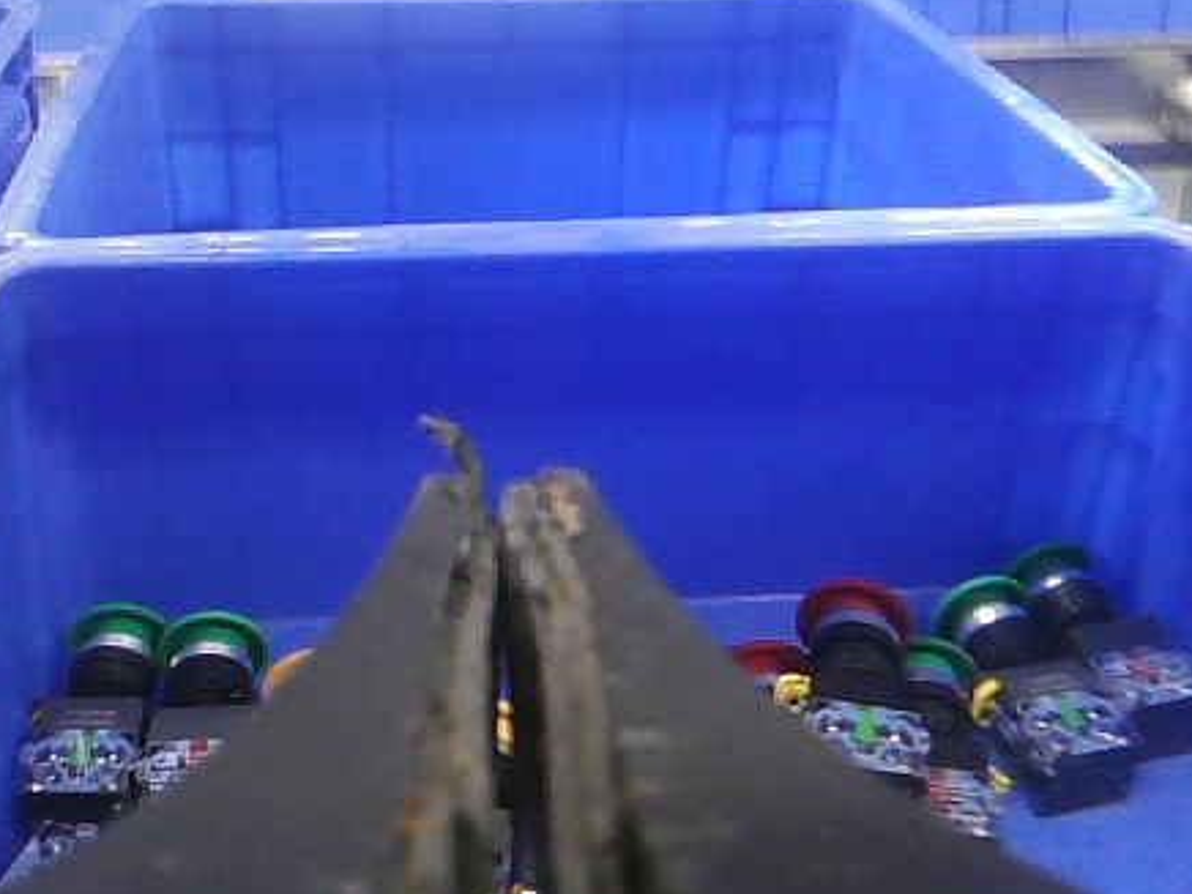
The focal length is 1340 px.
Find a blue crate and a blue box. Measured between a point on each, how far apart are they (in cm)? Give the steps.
Blue crate: pixel (228, 113), depth ≈ 76.3 cm
Blue box: pixel (173, 427), depth ≈ 46.9 cm
Gap in the image plane ≈ 14.7 cm
Depth gap = 76.3 - 46.9 = 29.4 cm
Total distance = √(gap in the image plane² + depth gap²) = √(14.7² + 29.4²) = 32.9 cm
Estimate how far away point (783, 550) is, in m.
0.520
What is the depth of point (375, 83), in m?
0.766
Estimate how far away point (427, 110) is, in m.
0.776
